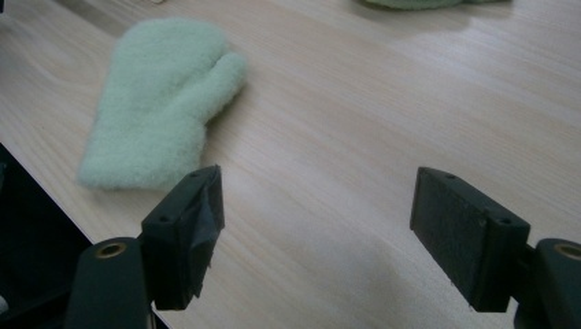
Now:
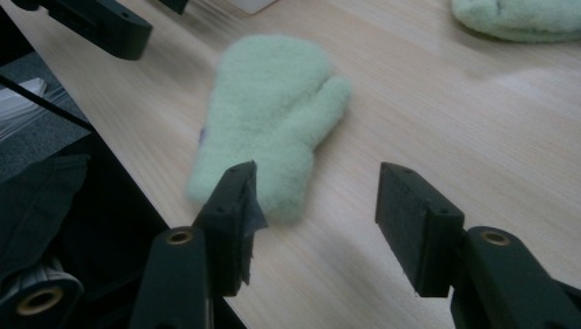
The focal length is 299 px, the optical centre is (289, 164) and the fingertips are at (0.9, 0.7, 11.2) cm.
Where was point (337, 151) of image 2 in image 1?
[236, 124]
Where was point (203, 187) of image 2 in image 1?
[92, 170]
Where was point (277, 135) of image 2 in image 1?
[166, 111]
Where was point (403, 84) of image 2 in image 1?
[302, 56]
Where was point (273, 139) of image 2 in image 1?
[162, 116]
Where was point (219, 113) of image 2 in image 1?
[112, 97]
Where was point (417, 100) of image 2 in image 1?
[314, 70]
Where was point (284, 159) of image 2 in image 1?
[172, 133]
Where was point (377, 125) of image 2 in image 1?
[276, 96]
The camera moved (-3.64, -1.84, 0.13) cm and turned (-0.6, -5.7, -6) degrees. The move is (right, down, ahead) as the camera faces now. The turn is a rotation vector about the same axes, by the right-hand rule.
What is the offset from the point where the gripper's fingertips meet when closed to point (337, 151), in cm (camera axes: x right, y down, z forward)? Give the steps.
Same point in image 1: (236, 124)
Lens distortion: small
Corrected for the turn = (236, 124) rotated by (0.6, 5.7, 6) degrees = (271, 118)
Shift in x = 271 − 337 = -66 px
Pixels from centre = 271 − 289 = -18 px
Depth = (focal length × move right − pixels from centre × move ahead) / shift = (299 × (-3.64) − (-18) × 0.13) / (-66) = (-1088.36 − (-2.34)) / (-66) = -1086.02 / (-66) = 16.5 cm
Right of the camera = (x − centre x) × depth / focal length = (337 − 289) × 16.5 / 299 = 2.6 cm
Down from the camera = (y − centre y) × depth / focal length = (151 − 164) × 16.5 / 299 = -0.7 cm
From the fingertips = (right, down, depth) − fingertips = (2.6, -0.7, 16.5) − (0.9, 0.7, 11.2) = (1.7, -1.4, 5.3) cm
If I closed now, would that point be between the fingertips? no
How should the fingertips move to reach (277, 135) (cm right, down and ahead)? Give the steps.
Same point in image 1: (166, 111)
Lens distortion: small
Corrected for the turn = (166, 111) rotated by (0.6, 5.7, 6) degrees = (205, 99)
Shift in x = 205 − 277 = -72 px
Pixels from centre = 205 − 289 = -84 px
Depth = (focal length × move right − pixels from centre × move ahead) / shift = (299 × (-3.64) − (-84) × 0.13) / (-72) = (-1088.36 − (-10.92)) / (-72) = -1077.44 / (-72) = 15.0 cm
Right of the camera = (x − centre x) × depth / focal length = (277 − 289) × 15.0 / 299 = -0.6 cm
Down from the camera = (y − centre y) × depth / focal length = (135 − 164) × 15.0 / 299 = -1.5 cm
From the fingertips = (right, down, depth) − fingertips = (-0.6, -1.5, 15.0) − (0.9, 0.7, 11.2) = (-1.5, -2.2, 3.8) cm
If I closed now, would that point be between the fingertips? no
